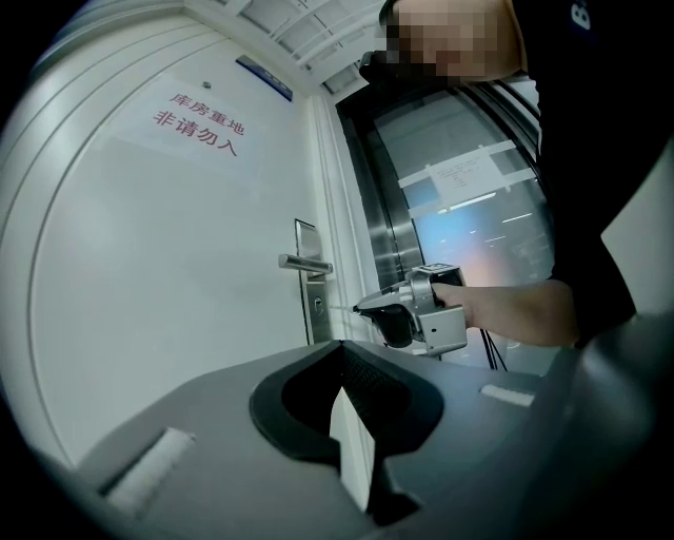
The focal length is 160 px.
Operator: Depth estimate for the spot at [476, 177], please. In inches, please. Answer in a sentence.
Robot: The spot at [476, 177] is at a depth of 21.4 in.
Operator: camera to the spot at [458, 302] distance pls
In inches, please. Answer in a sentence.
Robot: Measured from the camera, the spot at [458, 302] is 7.6 in away.
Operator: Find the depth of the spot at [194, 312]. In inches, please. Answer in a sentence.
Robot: Seen from the camera, the spot at [194, 312] lies at a depth of 6.3 in.
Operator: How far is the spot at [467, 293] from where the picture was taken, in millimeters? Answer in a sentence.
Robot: The z-distance from the camera to the spot at [467, 293] is 198 mm.
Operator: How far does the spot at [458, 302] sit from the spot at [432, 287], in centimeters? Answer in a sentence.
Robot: The actual distance between the spot at [432, 287] and the spot at [458, 302] is close to 4.4 cm.
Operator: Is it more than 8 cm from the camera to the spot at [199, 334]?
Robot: Yes
